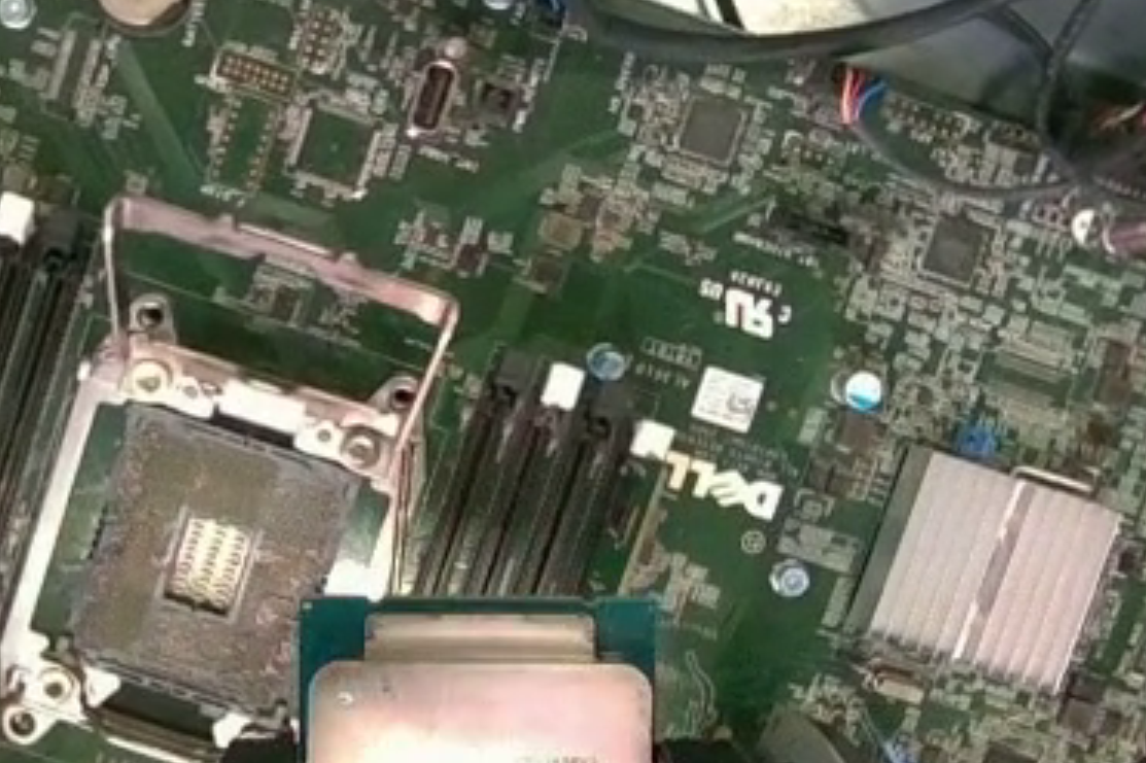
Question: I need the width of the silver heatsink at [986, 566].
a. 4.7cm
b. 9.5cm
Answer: a

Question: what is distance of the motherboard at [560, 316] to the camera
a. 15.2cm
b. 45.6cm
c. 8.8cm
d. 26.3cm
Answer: d

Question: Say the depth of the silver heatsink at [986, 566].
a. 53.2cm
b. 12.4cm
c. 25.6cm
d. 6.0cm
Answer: c

